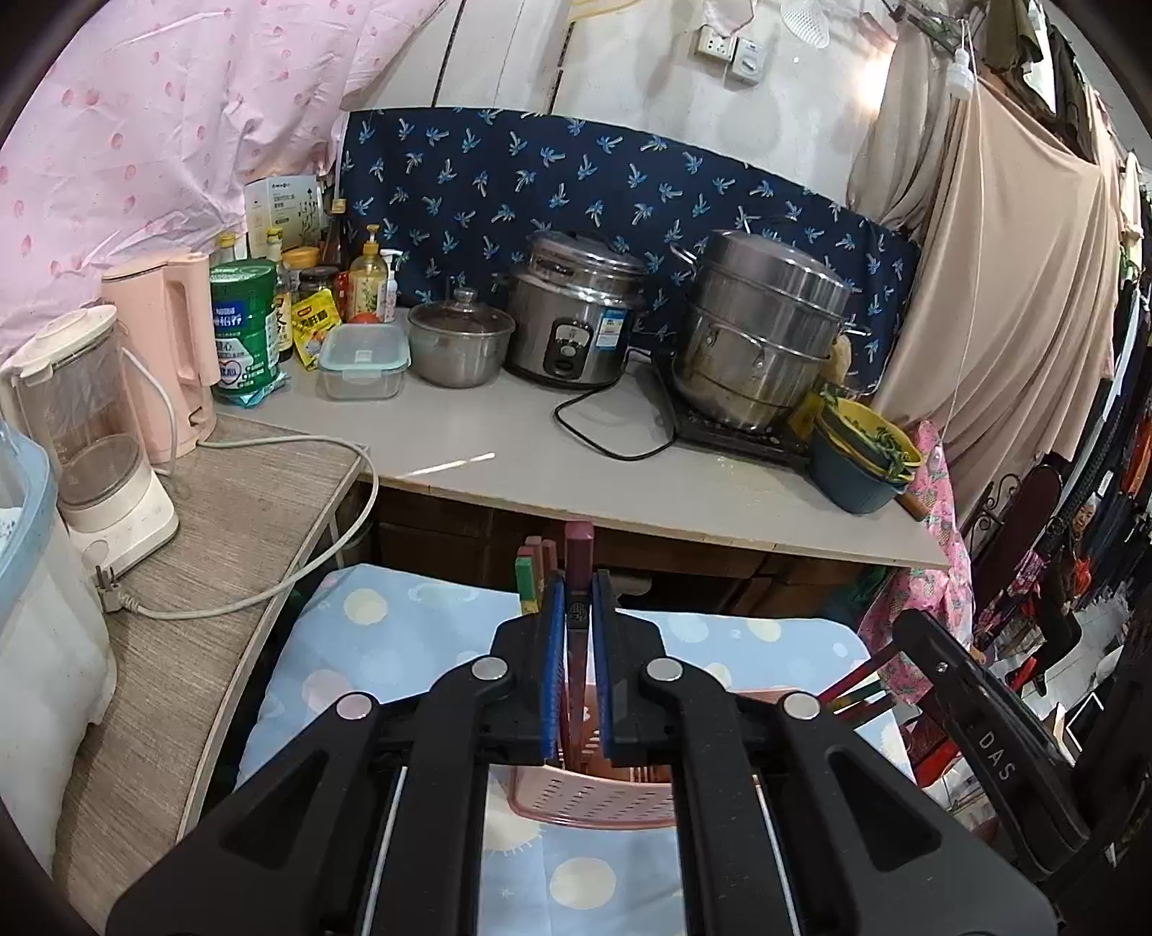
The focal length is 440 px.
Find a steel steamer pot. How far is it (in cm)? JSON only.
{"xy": [762, 326], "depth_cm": 63.3}
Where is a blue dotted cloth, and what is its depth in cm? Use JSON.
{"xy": [381, 631], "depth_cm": 38.1}
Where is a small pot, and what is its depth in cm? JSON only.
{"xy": [458, 339], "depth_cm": 66.2}
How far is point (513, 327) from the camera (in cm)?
72.8
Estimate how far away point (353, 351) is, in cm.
61.7
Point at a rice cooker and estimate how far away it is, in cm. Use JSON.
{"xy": [574, 300], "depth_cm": 70.2}
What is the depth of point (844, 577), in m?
0.826
